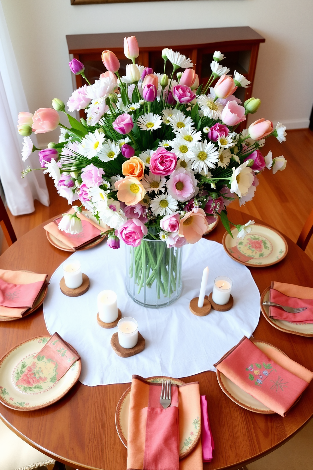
Operator: Please give distance of the vintage floral plate near x=124, y=420 from the scalloped white table runner near x=156, y=326. I need it in m. Answer in JSON.
Robot: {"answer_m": 0.32}
Operator: Less than 3 meters from the camera: is that where the pink cloth napkin near x=206, y=432 is? Answer in JSON.
Robot: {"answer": true}
Operator: what depth is the large floral arrangement at
I need it in m. Answer in JSON.
Robot: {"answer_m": 1.42}
